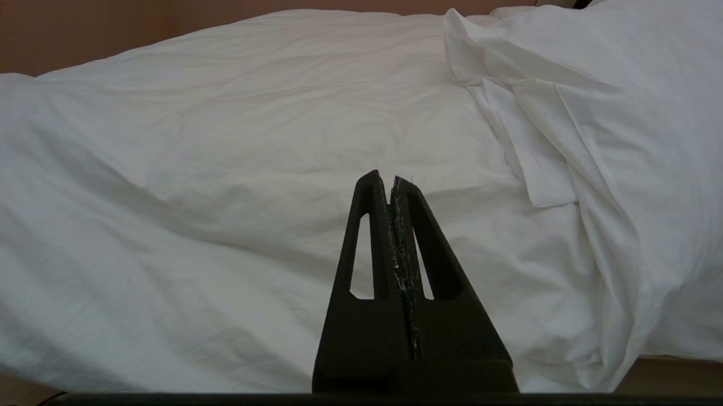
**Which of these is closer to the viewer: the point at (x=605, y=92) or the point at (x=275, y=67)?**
the point at (x=605, y=92)

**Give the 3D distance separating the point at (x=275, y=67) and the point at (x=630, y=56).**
about 55.4cm

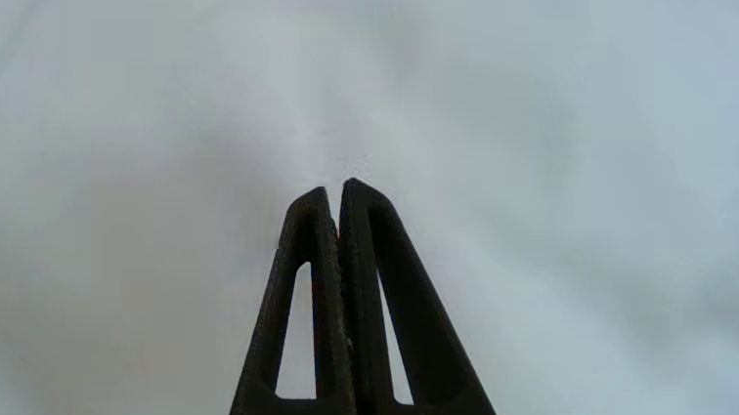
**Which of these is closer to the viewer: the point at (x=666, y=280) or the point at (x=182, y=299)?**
the point at (x=182, y=299)

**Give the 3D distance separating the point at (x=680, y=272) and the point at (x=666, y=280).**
about 0.6cm

